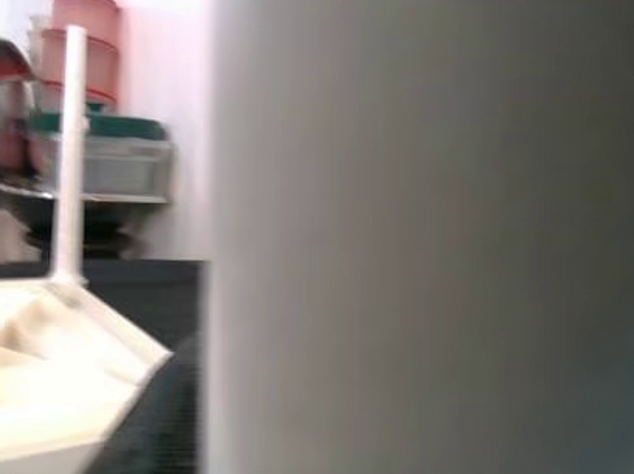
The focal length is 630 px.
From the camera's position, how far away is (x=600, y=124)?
6.2 cm

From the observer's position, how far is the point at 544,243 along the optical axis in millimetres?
61

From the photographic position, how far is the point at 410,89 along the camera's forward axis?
0.065 metres

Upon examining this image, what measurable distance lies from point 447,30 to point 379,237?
2.2 cm

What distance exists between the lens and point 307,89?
0.069 m

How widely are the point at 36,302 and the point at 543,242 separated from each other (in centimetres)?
86.6

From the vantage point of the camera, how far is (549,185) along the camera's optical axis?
0.061m

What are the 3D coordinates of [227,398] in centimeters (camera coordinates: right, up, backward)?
(-0.9, -1.7, -6.6)

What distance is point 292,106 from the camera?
6.9cm

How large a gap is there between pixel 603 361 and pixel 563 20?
3.3cm

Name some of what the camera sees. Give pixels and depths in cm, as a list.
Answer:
- leg (473,279): 6.1 cm

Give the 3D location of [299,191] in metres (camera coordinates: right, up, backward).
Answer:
(-0.002, 0.005, -0.066)

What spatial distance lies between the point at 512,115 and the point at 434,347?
24 mm

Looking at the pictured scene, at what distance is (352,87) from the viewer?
0.218 feet

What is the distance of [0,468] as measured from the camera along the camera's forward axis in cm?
42.8
